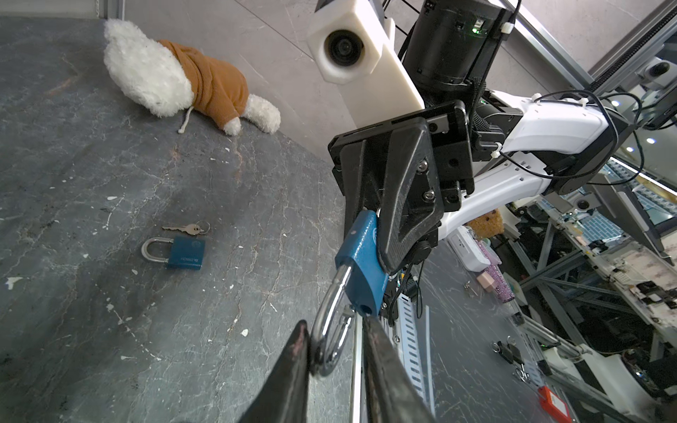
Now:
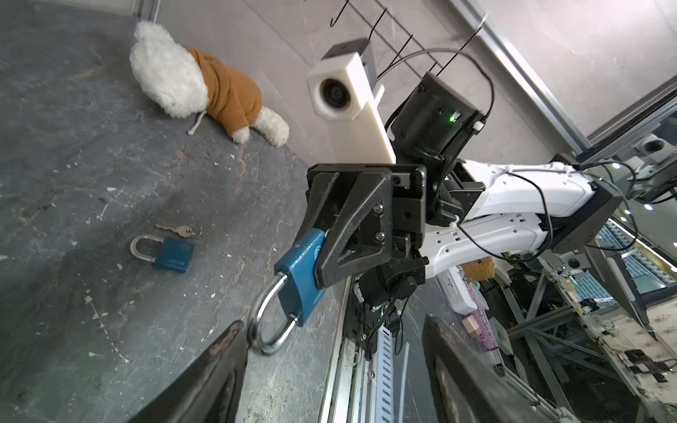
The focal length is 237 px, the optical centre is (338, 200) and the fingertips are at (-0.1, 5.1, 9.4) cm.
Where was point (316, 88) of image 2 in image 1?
[319, 48]
